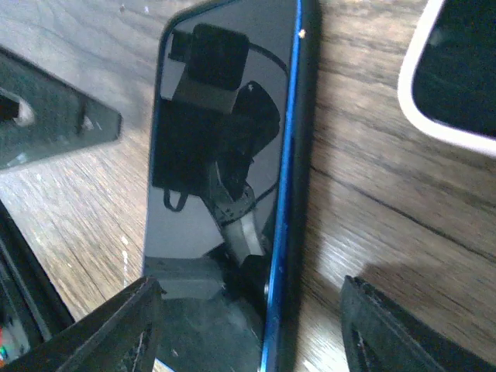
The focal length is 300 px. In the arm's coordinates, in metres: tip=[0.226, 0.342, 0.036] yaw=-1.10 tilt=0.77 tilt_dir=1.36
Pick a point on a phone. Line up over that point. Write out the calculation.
Phone: at (236, 71)
Going straight down, the gripper lands at: (260, 291)
Gap right in the picture ≈ -0.011 m
Gap up in the picture ≈ 0.075 m
Picture right, in the arm's axes = (cos(yaw), sin(yaw)) = (cos(-1.10), sin(-1.10)) = (0.454, -0.891)
Picture up, in the arm's axes = (-sin(yaw), cos(yaw)) = (0.891, 0.454)
Move = gap right · picture right + gap up · picture up = -0.011 · (0.454, -0.891) + 0.075 · (0.891, 0.454) = (0.062, 0.044) m
Goal = tip + move = (0.226, 0.342) + (0.062, 0.044) = (0.288, 0.386) m
Length of the move = √(0.062² + 0.044²) = 0.076 m
Lined up before the move (within 0.02 m)? 0.076 ≥ 0.02, so no
